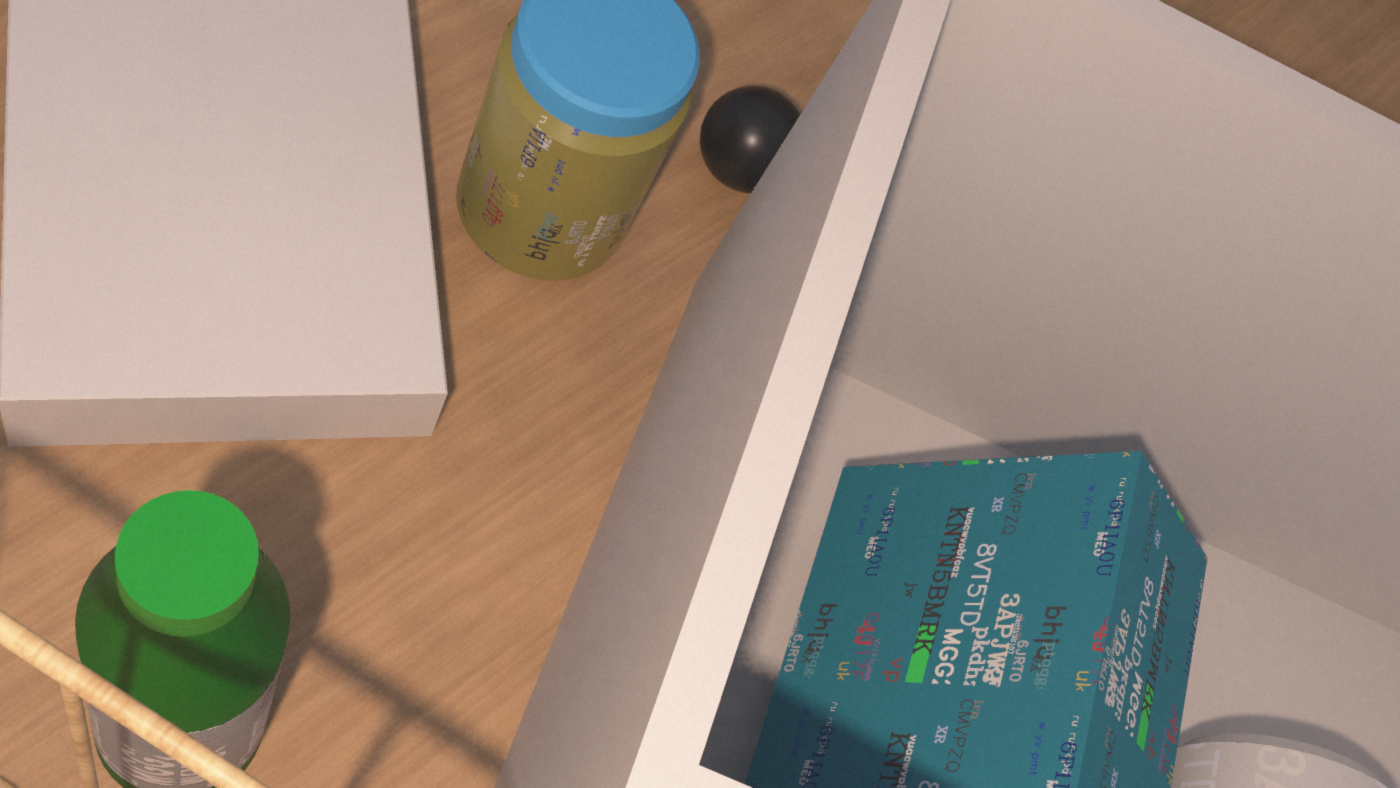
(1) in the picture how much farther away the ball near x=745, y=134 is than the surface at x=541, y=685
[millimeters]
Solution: 98 mm.
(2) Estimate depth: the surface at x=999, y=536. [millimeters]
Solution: 476 mm.
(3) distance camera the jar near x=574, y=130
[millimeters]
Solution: 491 mm.
